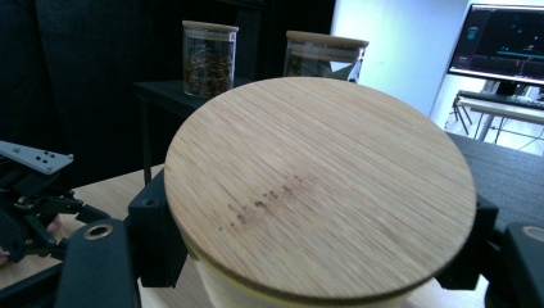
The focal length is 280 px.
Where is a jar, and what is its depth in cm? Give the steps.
Pixel: (208, 37)
Opposite edges: (183, 57), (234, 62)
Apparent size = sqrt((234 - 183)^2 + (62 - 57)^2) = 51 px
Real size: about 6.2 cm
Distance from the camera = focal length * real size / apparent size = 280 * 6.2 / 51 = 34.0 cm
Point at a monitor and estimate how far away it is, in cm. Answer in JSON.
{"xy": [499, 48], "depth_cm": 141.5}
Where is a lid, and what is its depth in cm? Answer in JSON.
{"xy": [336, 41], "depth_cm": 20.2}
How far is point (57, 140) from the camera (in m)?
1.093
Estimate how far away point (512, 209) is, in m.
0.166
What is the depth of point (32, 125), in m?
1.018
